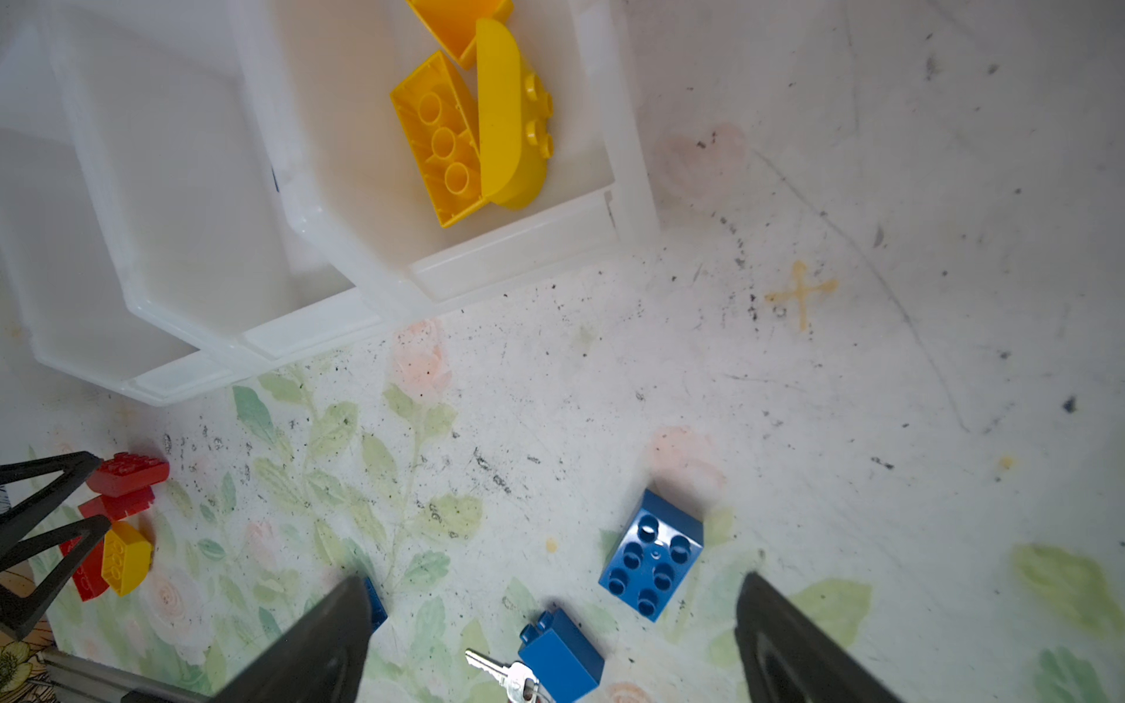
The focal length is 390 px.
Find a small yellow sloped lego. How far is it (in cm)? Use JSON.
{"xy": [517, 144], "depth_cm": 16.0}
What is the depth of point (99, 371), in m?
0.253
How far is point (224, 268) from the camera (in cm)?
22.0
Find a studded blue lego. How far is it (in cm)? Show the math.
Position in the image: (662, 543)
Edges: (624, 601), (680, 510)
Size in pixels = √((680 − 624)² + (601 − 510)²) = 107 px
Actual size ≈ 5.1 cm
Depth = focal length × actual size ÷ size in pixels = 390 × 5.1 ÷ 107 = 18.6 cm
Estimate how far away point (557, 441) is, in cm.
21.4
